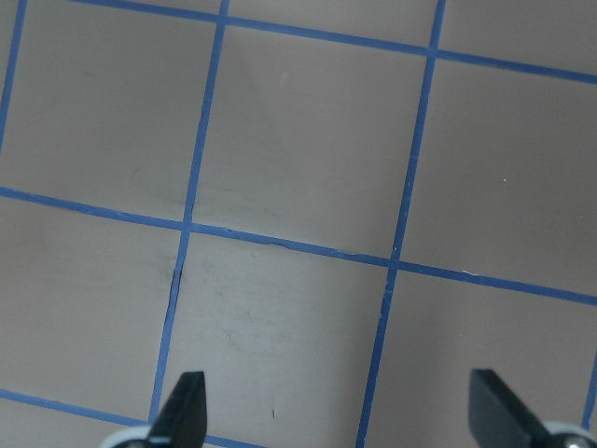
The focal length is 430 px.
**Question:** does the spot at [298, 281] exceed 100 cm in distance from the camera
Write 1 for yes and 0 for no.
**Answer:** 0

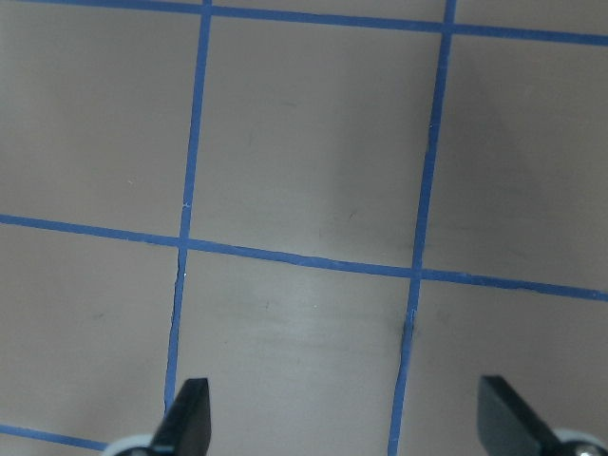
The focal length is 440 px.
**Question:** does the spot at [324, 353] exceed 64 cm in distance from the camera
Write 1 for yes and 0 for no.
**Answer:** 0

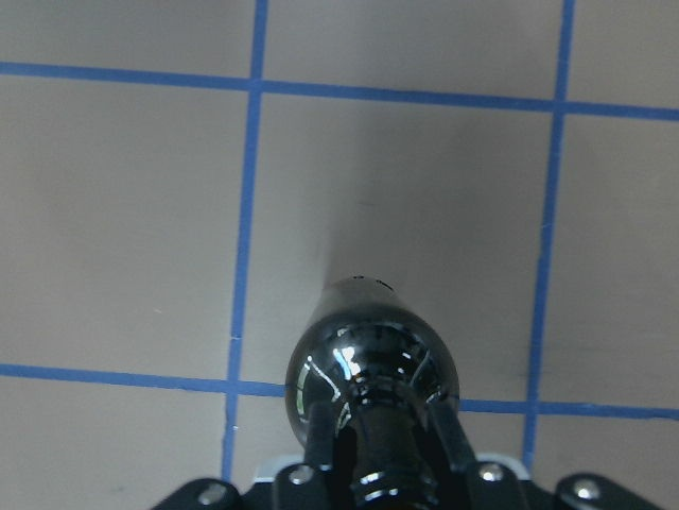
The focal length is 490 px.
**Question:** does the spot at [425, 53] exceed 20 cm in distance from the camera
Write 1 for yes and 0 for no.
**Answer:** 1

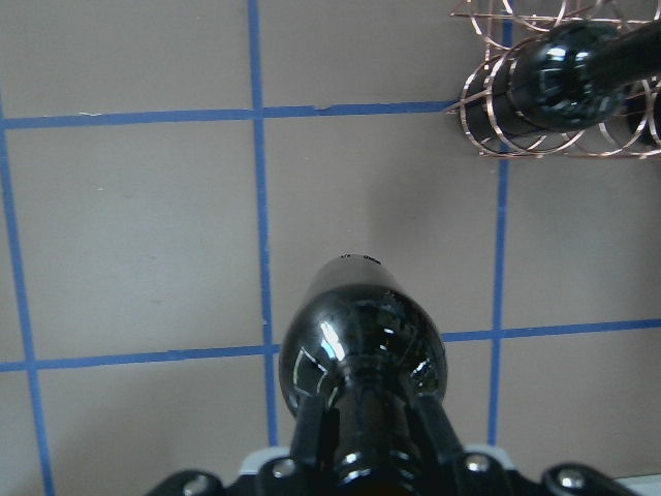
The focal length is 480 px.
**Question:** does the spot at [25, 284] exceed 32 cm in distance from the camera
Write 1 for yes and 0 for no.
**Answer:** 1

